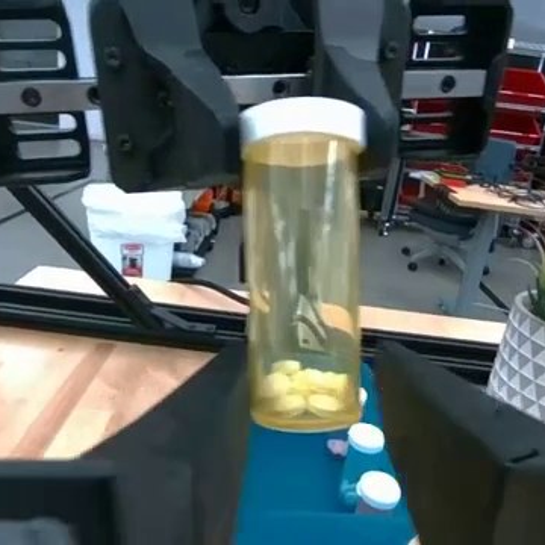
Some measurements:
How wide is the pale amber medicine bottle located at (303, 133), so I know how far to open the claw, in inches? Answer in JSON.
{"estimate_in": 0.9}

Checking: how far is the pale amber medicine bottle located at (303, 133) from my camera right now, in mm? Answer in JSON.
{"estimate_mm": 96}

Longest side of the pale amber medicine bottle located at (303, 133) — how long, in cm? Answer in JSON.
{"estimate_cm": 6.5}

